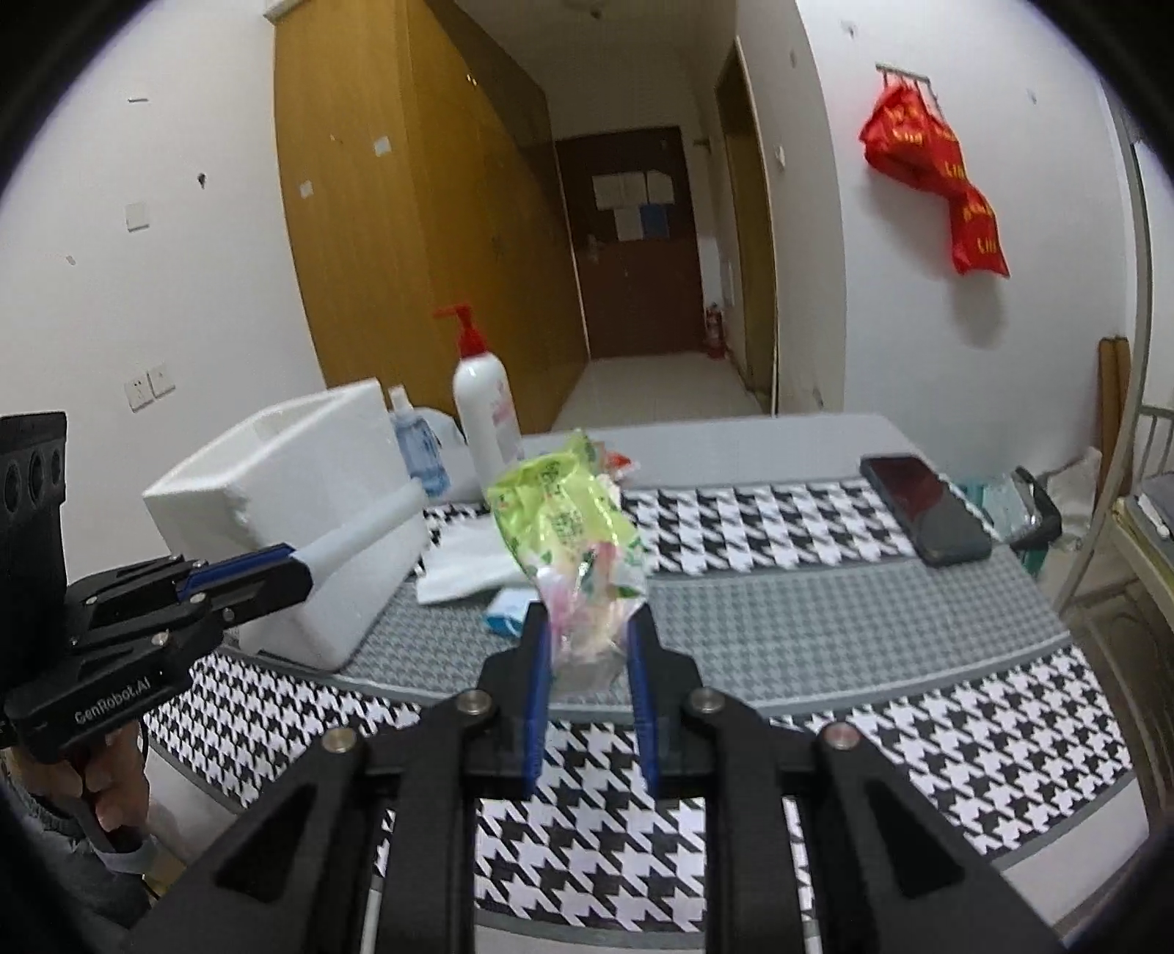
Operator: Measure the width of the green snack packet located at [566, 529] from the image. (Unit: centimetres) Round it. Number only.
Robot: 3
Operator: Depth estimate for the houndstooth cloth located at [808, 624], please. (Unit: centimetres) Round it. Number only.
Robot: 25
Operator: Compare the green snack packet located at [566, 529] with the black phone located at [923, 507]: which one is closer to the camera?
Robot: green snack packet
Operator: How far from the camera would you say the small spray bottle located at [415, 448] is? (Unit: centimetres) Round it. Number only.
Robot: 46
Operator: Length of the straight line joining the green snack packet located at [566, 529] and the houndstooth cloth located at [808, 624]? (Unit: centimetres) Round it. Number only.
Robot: 21
